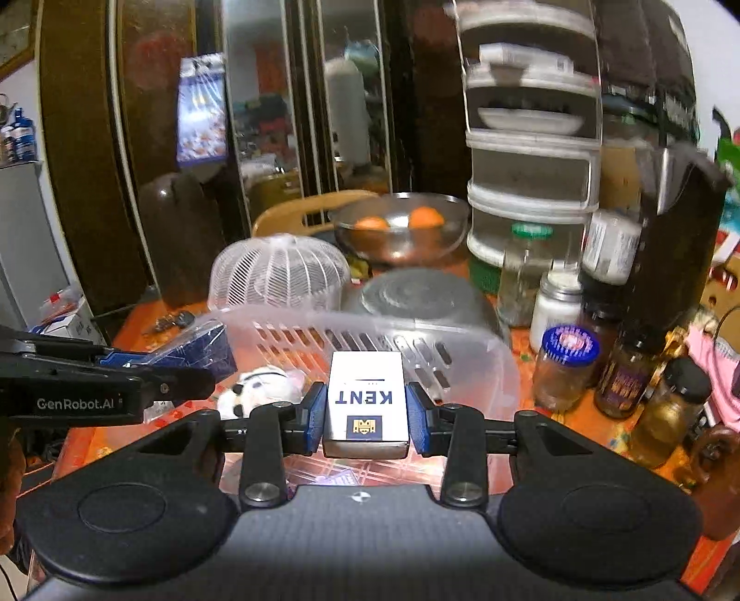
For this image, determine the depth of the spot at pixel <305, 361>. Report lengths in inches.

That's 13.0 inches.

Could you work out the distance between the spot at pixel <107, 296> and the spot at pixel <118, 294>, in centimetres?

Around 5.2 centimetres.

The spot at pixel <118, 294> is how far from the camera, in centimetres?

Roughly 103.9 centimetres from the viewpoint.

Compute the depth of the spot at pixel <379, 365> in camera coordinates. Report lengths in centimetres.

Approximately 14.8 centimetres.

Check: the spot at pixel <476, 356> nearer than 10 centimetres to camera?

Nope.

